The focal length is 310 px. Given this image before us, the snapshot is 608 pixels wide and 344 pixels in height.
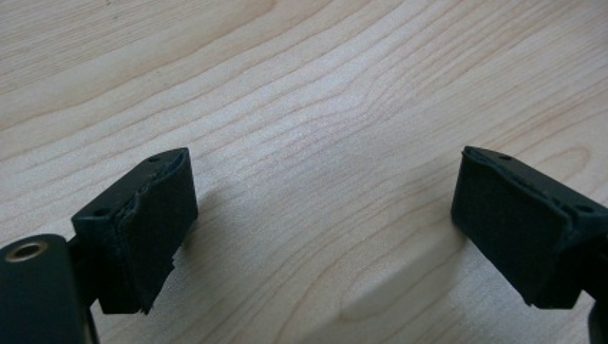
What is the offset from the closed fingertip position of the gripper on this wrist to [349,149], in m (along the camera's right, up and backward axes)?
(0.011, 0.003, -0.001)

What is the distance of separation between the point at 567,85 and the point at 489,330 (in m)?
0.101

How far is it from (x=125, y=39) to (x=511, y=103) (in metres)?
0.156

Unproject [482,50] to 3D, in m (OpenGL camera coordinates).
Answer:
(0.074, 0.051, -0.129)

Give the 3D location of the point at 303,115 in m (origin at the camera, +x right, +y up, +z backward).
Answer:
(0.000, 0.021, -0.114)

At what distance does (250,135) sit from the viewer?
11.0cm

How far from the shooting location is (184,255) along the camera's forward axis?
0.305ft

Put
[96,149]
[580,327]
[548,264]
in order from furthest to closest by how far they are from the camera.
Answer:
[96,149] → [580,327] → [548,264]

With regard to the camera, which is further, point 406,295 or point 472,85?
point 472,85

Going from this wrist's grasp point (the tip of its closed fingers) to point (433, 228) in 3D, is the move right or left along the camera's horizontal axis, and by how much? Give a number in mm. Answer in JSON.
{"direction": "right", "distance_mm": 36}

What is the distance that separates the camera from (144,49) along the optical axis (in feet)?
0.412

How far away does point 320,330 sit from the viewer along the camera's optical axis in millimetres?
85

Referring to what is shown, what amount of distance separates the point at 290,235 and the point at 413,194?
43 millimetres

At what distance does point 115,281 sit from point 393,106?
10.1 cm

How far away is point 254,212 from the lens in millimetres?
99

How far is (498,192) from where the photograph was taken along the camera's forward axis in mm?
72

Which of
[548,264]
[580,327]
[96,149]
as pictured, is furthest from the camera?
[96,149]

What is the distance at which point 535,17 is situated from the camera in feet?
0.450

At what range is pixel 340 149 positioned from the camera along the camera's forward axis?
4.27 inches

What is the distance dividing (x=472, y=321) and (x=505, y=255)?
0.027 meters

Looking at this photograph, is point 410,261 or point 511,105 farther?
point 511,105

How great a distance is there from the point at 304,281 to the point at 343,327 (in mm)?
16

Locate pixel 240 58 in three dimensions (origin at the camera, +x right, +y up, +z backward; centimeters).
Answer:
(-2.6, 4.6, -12.5)

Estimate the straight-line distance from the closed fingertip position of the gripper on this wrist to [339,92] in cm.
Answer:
2.9

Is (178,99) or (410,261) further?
(178,99)

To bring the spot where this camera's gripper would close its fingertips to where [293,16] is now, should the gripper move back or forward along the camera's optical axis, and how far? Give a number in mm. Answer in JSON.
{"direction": "forward", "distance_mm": 27}

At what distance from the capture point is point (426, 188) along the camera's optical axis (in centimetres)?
10.3
